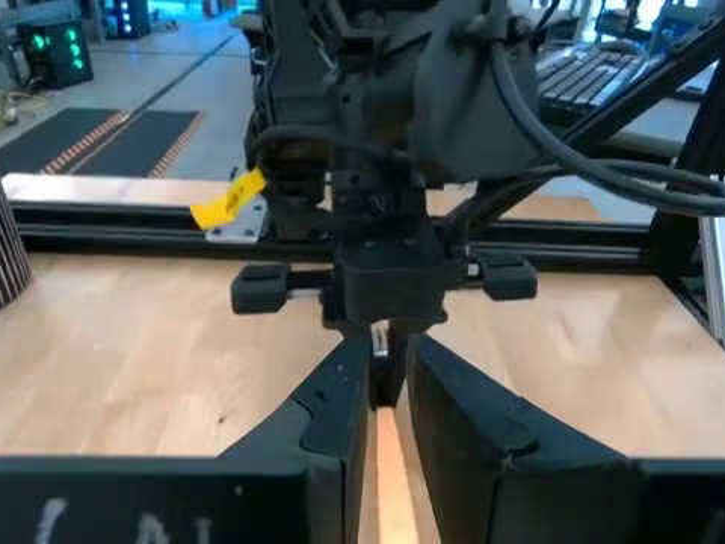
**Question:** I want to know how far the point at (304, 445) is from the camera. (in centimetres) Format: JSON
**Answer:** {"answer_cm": 6.0}

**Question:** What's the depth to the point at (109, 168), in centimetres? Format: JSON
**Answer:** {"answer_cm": 258.5}

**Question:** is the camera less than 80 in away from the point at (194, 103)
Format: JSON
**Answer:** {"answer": false}

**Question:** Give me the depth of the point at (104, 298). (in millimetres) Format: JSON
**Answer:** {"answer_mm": 411}

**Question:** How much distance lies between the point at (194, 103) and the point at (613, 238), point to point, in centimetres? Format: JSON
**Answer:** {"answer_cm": 365.9}

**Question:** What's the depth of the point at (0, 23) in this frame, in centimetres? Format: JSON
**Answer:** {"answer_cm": 365.0}

